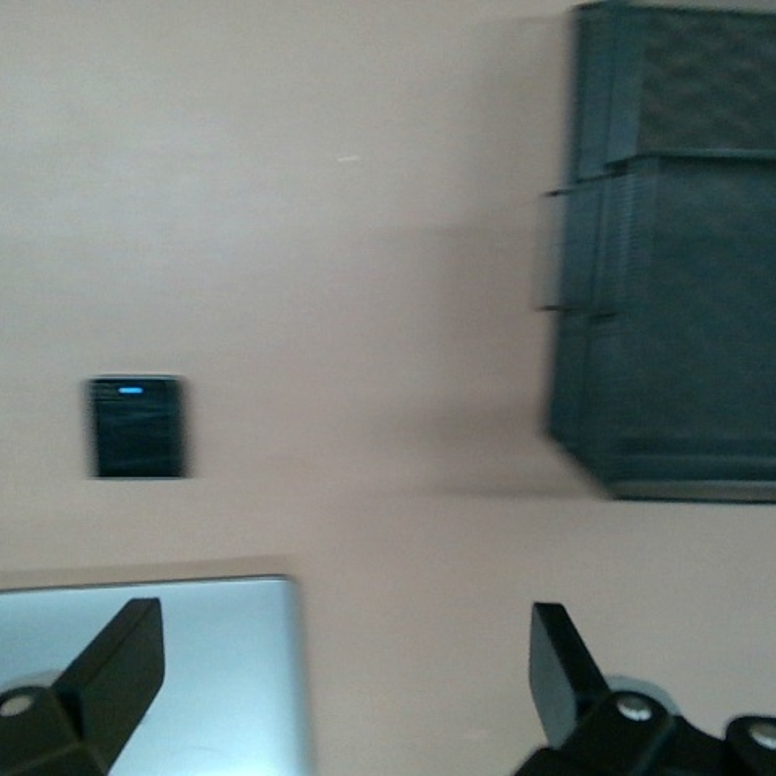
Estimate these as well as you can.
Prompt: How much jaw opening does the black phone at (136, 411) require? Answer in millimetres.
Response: ~71 millimetres

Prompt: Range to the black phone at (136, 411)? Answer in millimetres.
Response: ~499 millimetres

